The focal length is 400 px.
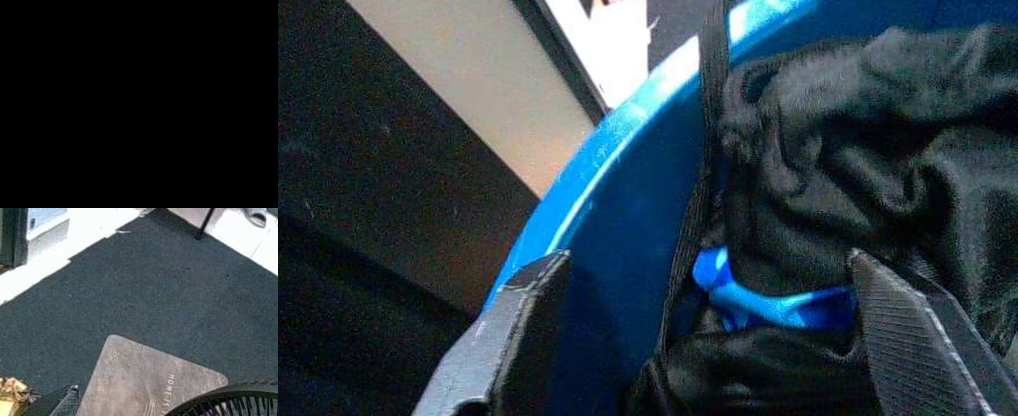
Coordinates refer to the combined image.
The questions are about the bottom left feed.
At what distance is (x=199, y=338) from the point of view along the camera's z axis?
3.790 ft

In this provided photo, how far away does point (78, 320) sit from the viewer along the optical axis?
41.97 inches

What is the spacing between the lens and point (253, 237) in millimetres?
1653

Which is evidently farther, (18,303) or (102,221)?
(102,221)

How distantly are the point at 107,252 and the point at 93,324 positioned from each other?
12.70 inches

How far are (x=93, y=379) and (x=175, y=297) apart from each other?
0.428 meters

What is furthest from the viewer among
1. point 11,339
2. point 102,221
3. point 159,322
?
point 102,221

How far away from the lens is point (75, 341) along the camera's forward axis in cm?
101.7

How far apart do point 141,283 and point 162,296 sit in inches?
2.96

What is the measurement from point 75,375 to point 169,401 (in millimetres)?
241

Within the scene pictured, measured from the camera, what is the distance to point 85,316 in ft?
3.553

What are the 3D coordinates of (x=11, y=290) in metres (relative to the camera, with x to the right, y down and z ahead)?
(-0.335, -0.056, 1.072)

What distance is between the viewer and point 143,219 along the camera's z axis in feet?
4.876

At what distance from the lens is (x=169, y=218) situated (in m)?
1.547

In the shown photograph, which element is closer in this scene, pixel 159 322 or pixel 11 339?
pixel 11 339

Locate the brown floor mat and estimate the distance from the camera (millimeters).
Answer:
(154, 389), 987 millimeters

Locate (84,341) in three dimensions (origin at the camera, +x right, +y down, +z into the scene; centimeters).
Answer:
(-14.0, 7.9, 102.5)

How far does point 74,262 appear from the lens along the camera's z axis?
47.75 inches
